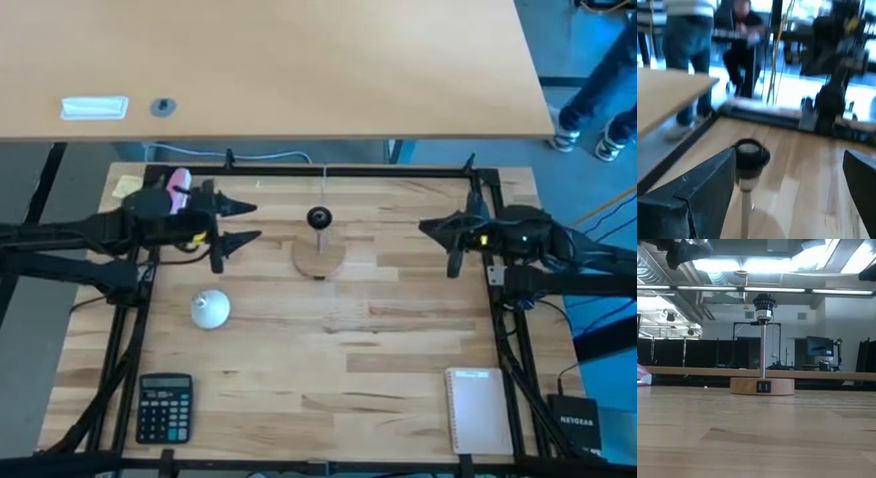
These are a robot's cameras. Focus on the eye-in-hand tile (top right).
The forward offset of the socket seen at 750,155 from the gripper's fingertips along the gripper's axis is 4.7 in.
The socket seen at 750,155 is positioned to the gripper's left.
